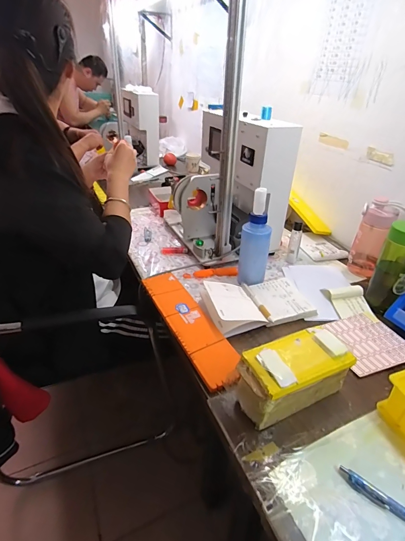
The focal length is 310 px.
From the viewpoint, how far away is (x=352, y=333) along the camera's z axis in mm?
619

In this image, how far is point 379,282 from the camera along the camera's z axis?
66.5 cm

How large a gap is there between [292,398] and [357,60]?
2.741 feet

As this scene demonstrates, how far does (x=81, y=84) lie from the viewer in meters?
2.215

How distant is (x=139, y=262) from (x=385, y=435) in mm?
640

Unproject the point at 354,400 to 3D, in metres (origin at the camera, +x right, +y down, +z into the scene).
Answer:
(0.241, 0.206, 0.493)

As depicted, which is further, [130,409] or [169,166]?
[169,166]

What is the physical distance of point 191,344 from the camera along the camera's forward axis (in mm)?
576

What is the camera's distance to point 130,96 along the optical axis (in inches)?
58.09

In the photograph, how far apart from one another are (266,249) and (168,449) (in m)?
0.758

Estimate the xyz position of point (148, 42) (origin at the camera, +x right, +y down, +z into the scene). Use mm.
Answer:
(-316, -1321, 1804)

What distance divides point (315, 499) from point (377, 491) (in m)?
0.074

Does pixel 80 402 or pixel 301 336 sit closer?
pixel 301 336

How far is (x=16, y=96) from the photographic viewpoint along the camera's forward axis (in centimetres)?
55.4

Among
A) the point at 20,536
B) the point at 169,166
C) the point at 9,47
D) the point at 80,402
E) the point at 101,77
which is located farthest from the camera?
the point at 101,77

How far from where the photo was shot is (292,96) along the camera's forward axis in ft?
3.254

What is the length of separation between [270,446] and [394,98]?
0.781m

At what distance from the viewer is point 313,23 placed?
87.2 centimetres

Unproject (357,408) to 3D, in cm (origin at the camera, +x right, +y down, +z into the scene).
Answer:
(24.0, 21.3, 48.1)

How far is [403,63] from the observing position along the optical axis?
683 millimetres

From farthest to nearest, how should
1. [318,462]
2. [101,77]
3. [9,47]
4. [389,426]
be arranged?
[101,77] > [9,47] > [389,426] > [318,462]

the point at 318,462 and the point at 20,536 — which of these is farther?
the point at 20,536

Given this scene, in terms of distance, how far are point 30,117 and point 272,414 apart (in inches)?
25.70
